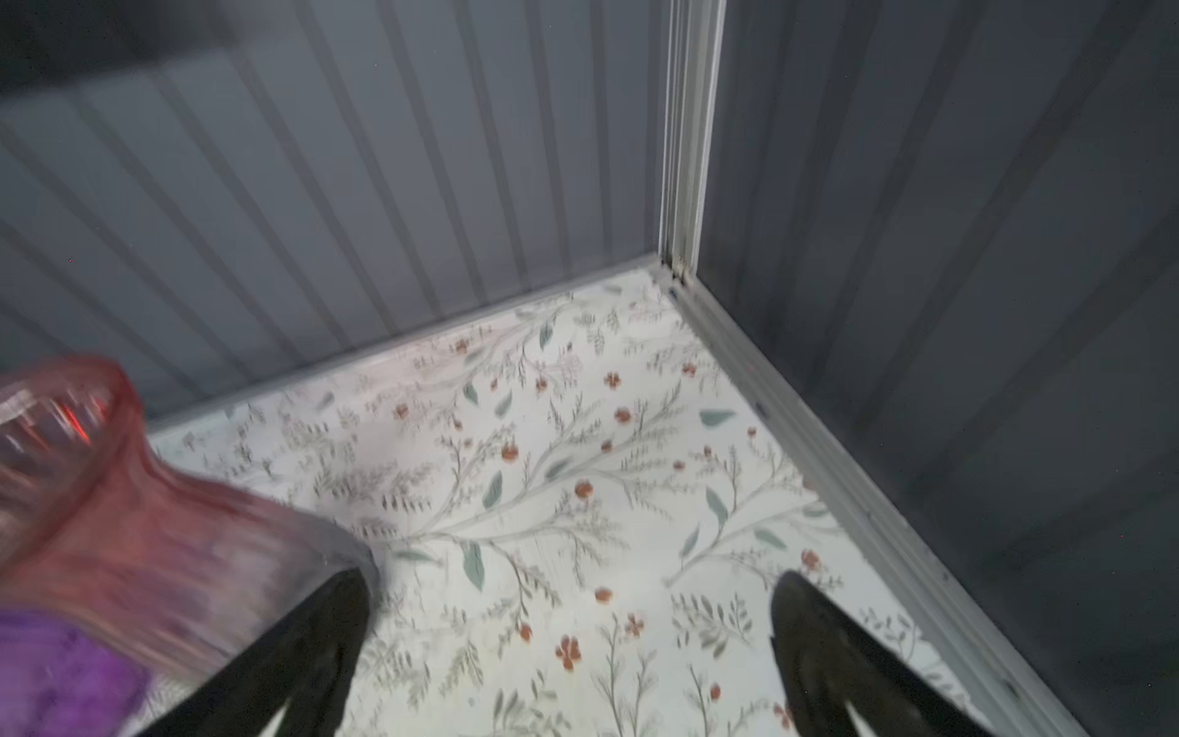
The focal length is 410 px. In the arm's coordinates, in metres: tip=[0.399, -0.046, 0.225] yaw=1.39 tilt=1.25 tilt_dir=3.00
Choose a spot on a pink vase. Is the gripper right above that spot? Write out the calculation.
Pink vase: pixel (116, 566)
Where the gripper would land: (607, 718)
Offset right in the picture ≈ -0.194 m
Offset up in the picture ≈ 0.035 m
Picture right, in the arm's axes = (cos(yaw), sin(yaw)) = (cos(1.39), sin(1.39)) = (0.180, 0.984)
Picture up, in the arm's axes = (-sin(yaw), cos(yaw)) = (-0.984, 0.180)
Move = offset right · picture right + offset up · picture up = -0.194 · (0.180, 0.984) + 0.035 · (-0.984, 0.180) = (-0.069, -0.185) m
Goal = tip + move = (0.399, -0.046) + (-0.069, -0.185) = (0.330, -0.231) m
Distance to move = √((-0.069)² + (-0.185)²) = 0.197 m
Lined up (within 0.02 m)? 0.197 ≥ 0.02, so no
